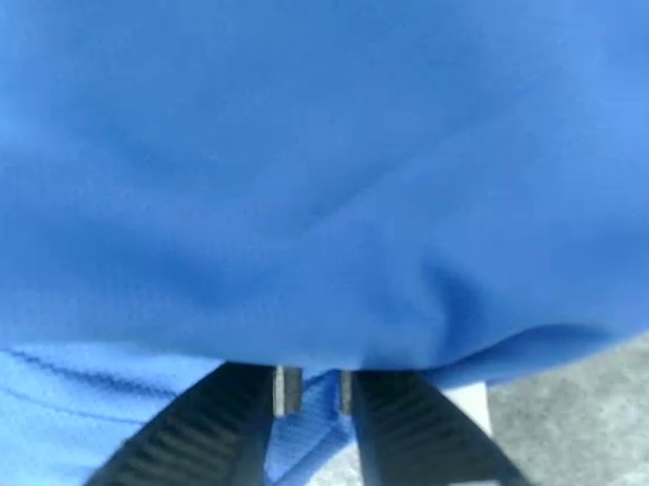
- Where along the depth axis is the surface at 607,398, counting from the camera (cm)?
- 13.1 cm.
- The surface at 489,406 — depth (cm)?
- 13.1 cm.
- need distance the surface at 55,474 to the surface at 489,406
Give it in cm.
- 10.7 cm.
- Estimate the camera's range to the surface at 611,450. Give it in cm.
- 14.1 cm.
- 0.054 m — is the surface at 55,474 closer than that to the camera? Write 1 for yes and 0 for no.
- 0
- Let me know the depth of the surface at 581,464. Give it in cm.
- 14.3 cm.
